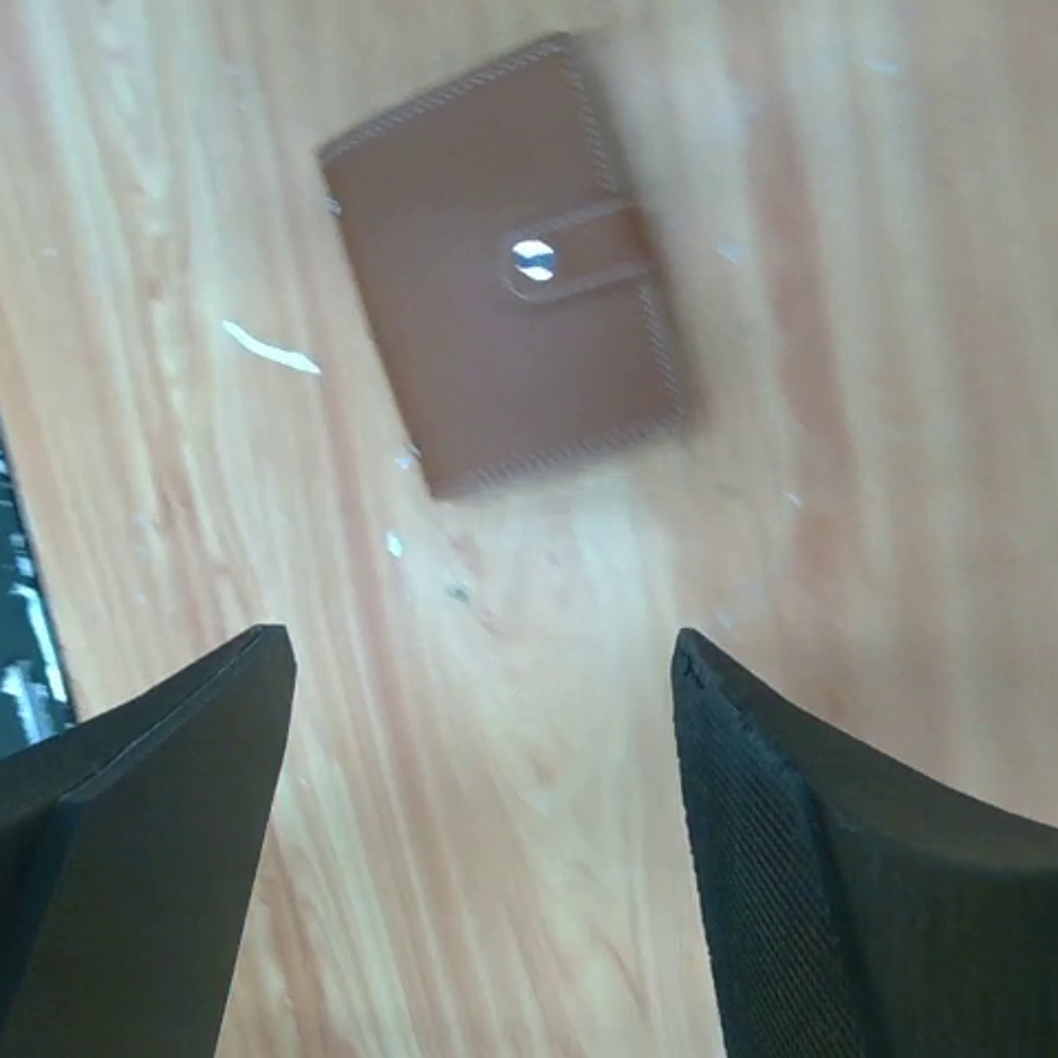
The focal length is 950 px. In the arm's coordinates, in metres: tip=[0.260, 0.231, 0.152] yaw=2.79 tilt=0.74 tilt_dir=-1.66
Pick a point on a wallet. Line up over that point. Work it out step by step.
Wallet: pixel (488, 214)
Spot straight below the gripper: (595, 520)
Error right in the image ≈ -0.025 m
Error up in the image ≈ 0.083 m
Image right, in the arm's axes = (cos(yaw), sin(yaw)) = (cos(2.79), sin(2.79)) = (-0.939, 0.344)
Image up, in the arm's axes = (-sin(yaw), cos(yaw)) = (-0.344, -0.939)
Move = error right × image right + error up × image up = -0.025 × (-0.939, 0.344) + 0.083 × (-0.344, -0.939) = (-0.005, -0.087) m
Target = tip + move = (0.260, 0.231) + (-0.005, -0.087) = (0.255, 0.144) m
Distance to move = √((-0.005)² + (-0.087)²) = 0.087 m
Already lined up (within 0.02 m)? 0.087 ≥ 0.02, so no
